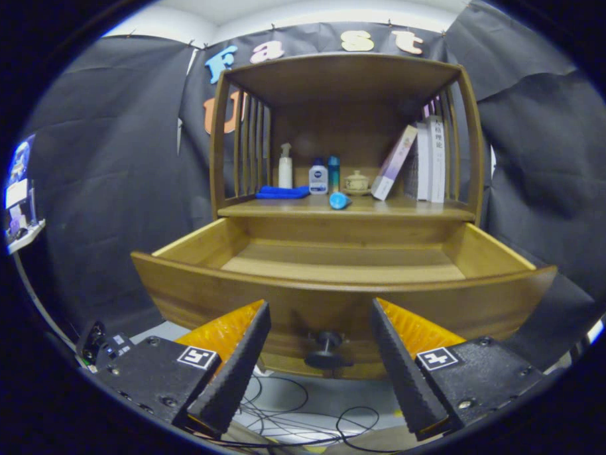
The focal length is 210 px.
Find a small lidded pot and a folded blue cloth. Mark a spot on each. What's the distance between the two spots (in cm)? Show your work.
Small lidded pot: pixel (357, 182), depth ≈ 62.2 cm
Folded blue cloth: pixel (282, 192), depth ≈ 59.3 cm
Gap across the image ≈ 21.8 cm
Depth gap = 62.2 − 59.3 = 2.9 cm
Distance = √(gap across the image² + depth gap²) = √(21.8² + 2.9²) = 22.0 cm
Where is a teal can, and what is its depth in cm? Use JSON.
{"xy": [333, 170], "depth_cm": 67.2}
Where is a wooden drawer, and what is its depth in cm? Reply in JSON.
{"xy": [359, 299], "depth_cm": 15.0}
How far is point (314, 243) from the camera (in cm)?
51.3
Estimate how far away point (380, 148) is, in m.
0.663
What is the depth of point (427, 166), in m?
0.515
